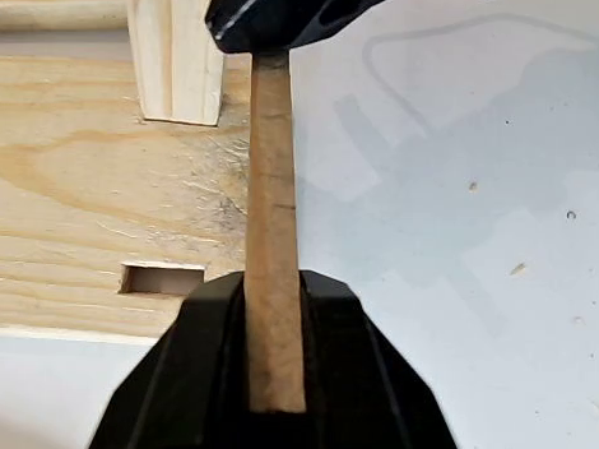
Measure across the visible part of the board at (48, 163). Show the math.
Physical span ≈ 13.2 cm
Edges: (44, 334), (51, 59)
Apparent span = √((51 − 44)² + (334 − 59)²) = 275 px
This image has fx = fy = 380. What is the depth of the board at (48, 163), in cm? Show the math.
Depth = focal length × physical span ÷ apparent span = 380 × 13.2 ÷ 275 = 18.2 cm
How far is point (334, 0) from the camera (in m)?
0.10
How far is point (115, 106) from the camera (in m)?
0.18
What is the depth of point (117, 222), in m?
0.17
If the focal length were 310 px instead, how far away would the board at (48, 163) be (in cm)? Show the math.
Depth = focal length × physical span ÷ apparent span = 310 × 13.2 ÷ 275 = 14.9 cm
